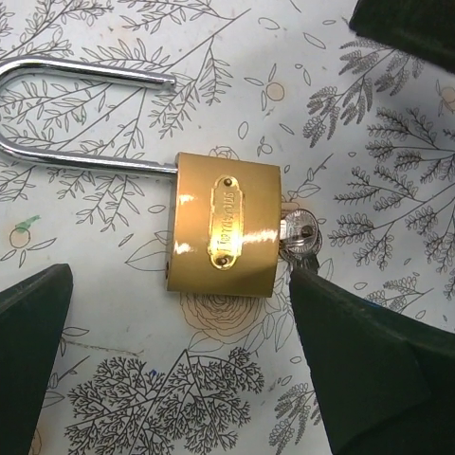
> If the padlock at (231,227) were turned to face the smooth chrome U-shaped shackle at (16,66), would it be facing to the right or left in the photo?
left
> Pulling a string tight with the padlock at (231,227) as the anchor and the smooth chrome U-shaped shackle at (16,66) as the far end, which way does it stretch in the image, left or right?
left
